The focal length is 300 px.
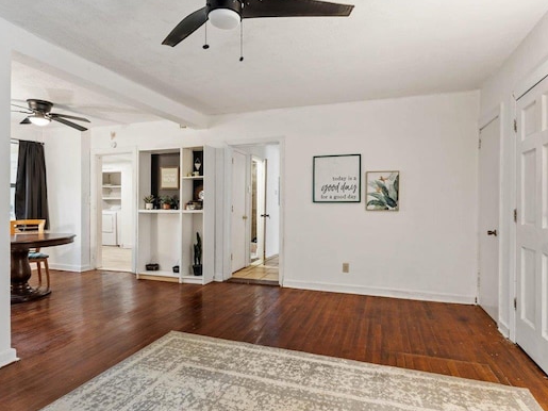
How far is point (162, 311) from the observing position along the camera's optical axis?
334 cm

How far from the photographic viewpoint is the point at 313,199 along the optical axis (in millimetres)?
4096

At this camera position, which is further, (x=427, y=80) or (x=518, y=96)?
(x=427, y=80)

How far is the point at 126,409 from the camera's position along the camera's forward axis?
5.81 feet

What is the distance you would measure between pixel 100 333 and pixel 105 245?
235 inches

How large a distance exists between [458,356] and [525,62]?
235 centimetres

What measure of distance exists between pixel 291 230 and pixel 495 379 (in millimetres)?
2696

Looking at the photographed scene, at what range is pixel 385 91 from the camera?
3.47m

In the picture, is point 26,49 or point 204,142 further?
point 204,142

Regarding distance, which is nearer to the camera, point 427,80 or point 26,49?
point 26,49

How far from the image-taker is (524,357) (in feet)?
7.34

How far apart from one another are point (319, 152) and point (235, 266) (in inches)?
91.3

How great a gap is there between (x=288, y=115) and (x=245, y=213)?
1.85 meters

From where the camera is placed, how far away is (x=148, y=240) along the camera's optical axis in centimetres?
502

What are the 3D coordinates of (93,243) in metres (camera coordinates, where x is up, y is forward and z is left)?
(-0.65, 5.46, 3.14)

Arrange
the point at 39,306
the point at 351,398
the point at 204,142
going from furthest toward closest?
the point at 204,142, the point at 39,306, the point at 351,398

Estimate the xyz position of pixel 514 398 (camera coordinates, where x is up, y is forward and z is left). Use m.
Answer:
(-1.14, 1.77, -1.43)

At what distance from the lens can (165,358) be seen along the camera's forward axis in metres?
2.32

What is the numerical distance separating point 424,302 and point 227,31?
11.5 ft

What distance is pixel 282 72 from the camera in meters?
3.04

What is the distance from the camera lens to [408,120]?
3.65 metres

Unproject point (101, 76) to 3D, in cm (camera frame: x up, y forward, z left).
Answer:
(127, 300, 168)

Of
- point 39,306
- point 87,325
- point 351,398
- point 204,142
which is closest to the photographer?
point 351,398
